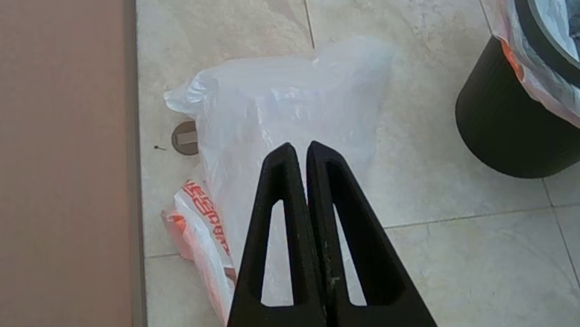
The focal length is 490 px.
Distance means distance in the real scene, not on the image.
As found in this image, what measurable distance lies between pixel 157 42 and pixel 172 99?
0.224m

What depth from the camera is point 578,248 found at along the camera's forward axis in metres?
0.718

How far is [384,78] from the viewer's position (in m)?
0.744

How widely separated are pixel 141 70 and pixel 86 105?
27.5 cm

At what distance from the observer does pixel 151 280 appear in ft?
2.178

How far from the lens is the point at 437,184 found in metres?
0.751

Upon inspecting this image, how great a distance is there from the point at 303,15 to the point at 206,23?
17.2 centimetres

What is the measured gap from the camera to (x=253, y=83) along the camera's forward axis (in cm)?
61.7

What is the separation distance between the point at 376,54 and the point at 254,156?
271 millimetres

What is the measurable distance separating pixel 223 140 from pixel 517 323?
471 millimetres

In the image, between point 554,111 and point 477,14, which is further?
point 477,14

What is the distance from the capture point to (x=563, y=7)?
1.744 feet

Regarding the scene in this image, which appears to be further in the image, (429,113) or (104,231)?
(429,113)

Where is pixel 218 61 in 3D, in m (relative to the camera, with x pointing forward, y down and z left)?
(0.826, -0.172, 0.122)

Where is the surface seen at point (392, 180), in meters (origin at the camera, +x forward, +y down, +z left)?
(0.750, 0.026, -0.153)

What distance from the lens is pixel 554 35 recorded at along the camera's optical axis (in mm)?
513

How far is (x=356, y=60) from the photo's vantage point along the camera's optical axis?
0.712m

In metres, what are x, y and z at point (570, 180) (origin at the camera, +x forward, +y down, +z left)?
(0.760, 0.026, -0.421)

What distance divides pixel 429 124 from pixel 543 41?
11.82 inches

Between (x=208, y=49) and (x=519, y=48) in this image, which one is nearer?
(x=519, y=48)

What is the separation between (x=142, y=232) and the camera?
0.676 metres
